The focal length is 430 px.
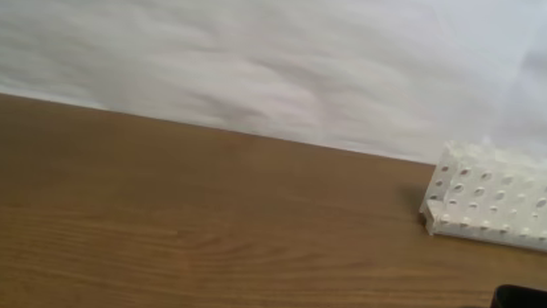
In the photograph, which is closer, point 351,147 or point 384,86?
point 384,86

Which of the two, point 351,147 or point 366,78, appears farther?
point 351,147

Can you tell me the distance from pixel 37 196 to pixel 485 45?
56.4cm

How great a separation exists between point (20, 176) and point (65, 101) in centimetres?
19.9

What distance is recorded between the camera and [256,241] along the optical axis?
1.352 ft

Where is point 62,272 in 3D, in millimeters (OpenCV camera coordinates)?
(-170, 96, 330)

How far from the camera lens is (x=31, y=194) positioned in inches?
16.44

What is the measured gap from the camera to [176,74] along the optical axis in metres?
0.593

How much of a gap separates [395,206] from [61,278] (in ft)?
1.211

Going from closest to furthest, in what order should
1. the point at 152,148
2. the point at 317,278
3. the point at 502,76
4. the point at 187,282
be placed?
1. the point at 187,282
2. the point at 317,278
3. the point at 152,148
4. the point at 502,76

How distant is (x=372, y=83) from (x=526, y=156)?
209 mm

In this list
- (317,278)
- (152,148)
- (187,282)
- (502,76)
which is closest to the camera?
(187,282)

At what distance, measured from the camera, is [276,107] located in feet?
2.024

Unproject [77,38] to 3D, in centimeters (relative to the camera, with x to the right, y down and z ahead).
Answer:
(-26.1, -15.3, 57.1)

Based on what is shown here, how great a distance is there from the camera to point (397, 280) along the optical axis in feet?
1.289

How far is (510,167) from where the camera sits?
45.6 cm

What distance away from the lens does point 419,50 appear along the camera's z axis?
581 mm

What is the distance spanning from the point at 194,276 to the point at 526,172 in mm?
352

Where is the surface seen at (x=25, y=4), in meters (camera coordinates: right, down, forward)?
(-0.321, -0.194, 0.555)

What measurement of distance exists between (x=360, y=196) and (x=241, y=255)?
198 mm

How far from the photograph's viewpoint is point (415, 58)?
1.919ft

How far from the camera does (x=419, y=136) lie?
62.9cm

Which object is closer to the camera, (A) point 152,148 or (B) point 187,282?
(B) point 187,282
